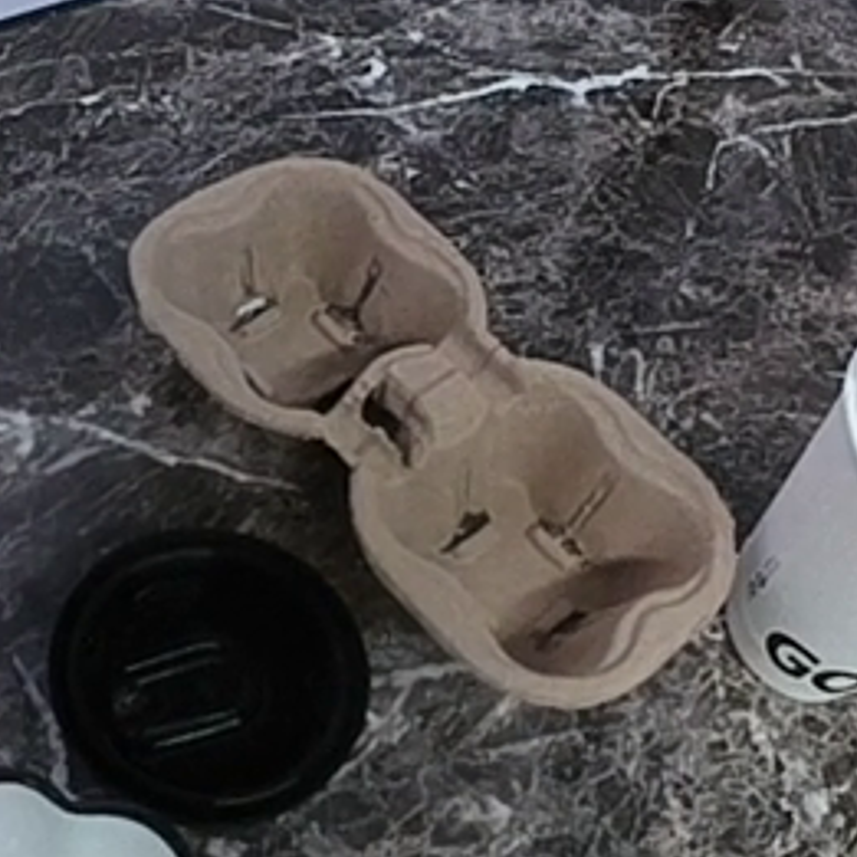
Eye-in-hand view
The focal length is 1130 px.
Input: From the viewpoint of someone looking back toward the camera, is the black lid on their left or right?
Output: right
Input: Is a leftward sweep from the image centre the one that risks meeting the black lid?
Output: yes
